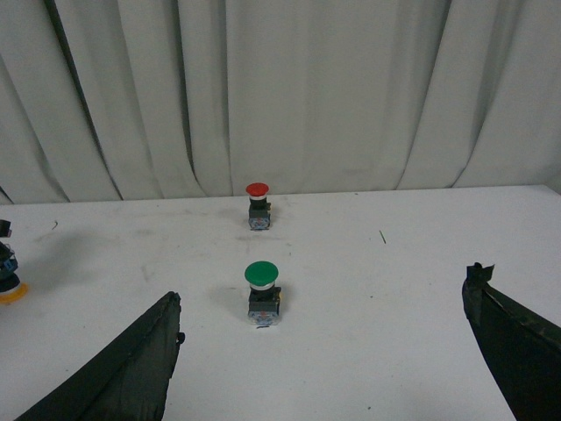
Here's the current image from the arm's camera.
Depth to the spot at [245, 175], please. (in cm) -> 68.2
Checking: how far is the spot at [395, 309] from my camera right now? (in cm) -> 44.5
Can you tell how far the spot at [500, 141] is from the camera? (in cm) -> 64.7
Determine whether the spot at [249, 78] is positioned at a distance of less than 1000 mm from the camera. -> yes
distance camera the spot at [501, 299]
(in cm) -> 8.8
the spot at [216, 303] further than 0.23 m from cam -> yes
